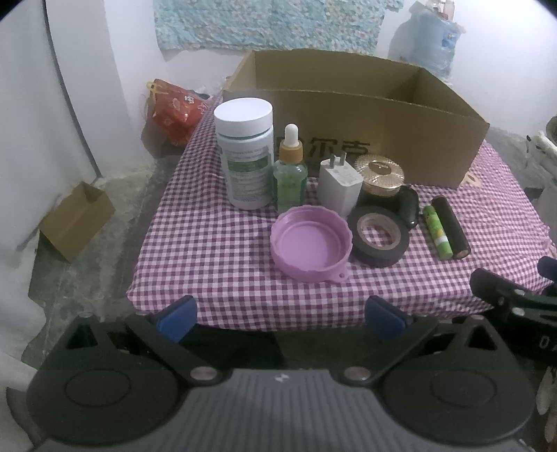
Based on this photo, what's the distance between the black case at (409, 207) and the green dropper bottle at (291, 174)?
~14.5 centimetres

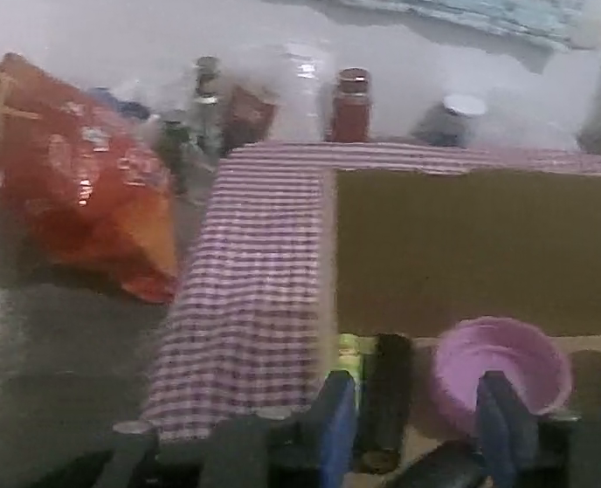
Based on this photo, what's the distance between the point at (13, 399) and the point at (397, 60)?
~109.2 centimetres

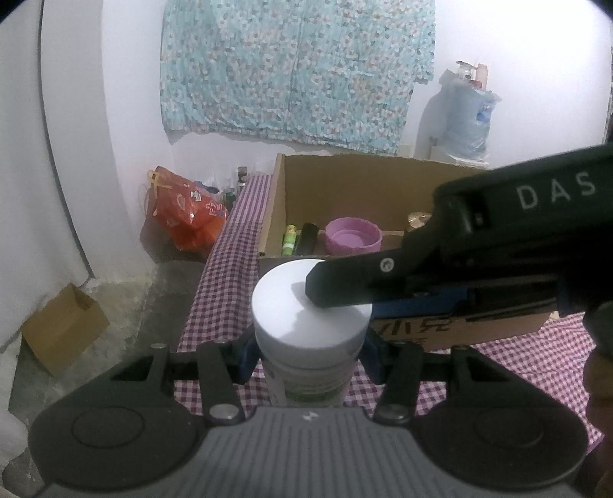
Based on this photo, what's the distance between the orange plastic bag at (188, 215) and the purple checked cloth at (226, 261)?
~69.4 centimetres

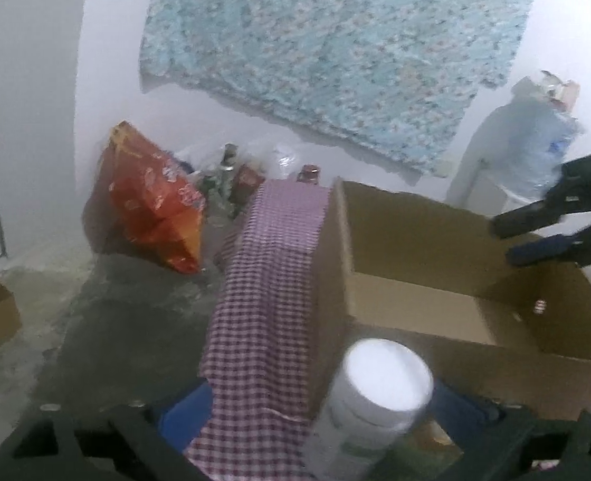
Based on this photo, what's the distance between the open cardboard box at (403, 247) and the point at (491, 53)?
~133.3 centimetres

